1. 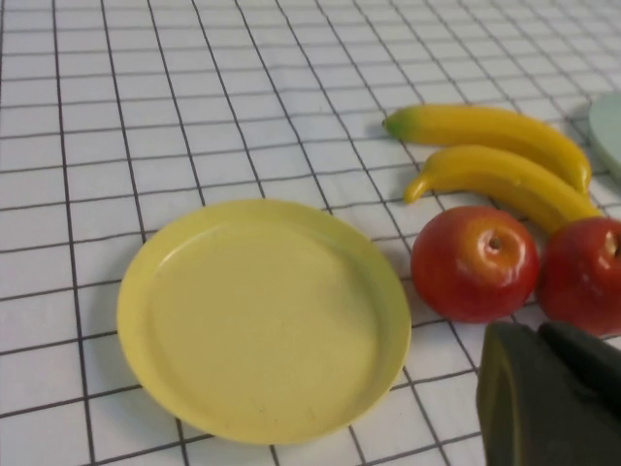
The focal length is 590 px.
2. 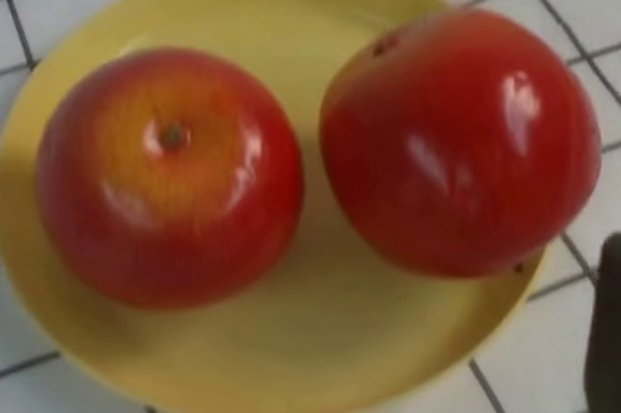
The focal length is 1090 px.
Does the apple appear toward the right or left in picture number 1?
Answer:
right
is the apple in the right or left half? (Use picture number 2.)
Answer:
left
